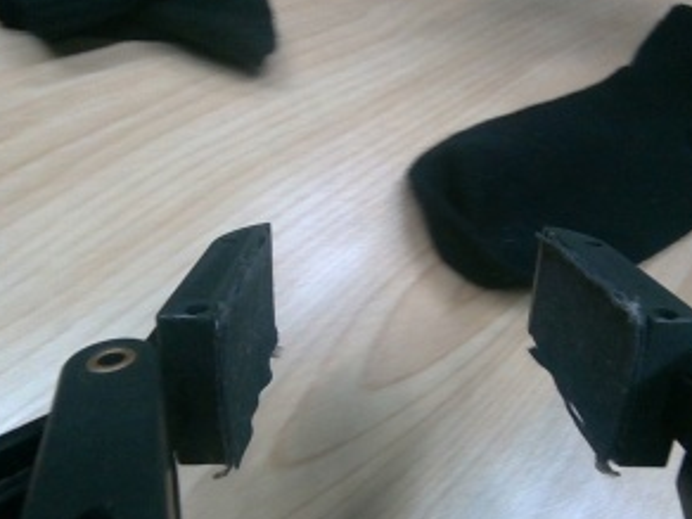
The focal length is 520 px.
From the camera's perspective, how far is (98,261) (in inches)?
5.51

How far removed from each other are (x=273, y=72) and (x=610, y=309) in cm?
16.6

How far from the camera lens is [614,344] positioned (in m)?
0.07

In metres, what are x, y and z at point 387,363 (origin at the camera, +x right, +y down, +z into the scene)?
(0.011, 0.027, 0.134)

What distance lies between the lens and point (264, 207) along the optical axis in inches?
6.31

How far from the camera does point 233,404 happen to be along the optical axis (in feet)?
0.25

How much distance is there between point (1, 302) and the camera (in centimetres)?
12.9

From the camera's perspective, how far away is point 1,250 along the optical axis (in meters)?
0.14

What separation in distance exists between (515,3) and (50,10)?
0.23 m

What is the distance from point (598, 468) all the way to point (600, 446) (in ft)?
0.18

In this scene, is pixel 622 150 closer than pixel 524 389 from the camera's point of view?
No

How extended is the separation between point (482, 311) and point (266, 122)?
3.95 inches

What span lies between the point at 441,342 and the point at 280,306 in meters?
0.04

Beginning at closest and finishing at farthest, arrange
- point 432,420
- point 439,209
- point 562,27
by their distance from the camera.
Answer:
point 432,420, point 439,209, point 562,27

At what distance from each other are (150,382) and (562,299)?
0.220 feet

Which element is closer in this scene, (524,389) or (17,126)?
(524,389)

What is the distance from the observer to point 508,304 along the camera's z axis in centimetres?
15.2

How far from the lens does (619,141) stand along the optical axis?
0.21 metres

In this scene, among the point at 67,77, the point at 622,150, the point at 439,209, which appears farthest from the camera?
the point at 622,150

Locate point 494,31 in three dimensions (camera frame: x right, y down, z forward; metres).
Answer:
(0.074, -0.114, 0.253)

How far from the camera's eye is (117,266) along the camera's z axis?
140mm

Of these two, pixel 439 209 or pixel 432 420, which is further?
pixel 439 209

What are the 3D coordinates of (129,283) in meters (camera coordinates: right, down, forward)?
(-0.057, 0.006, 0.137)
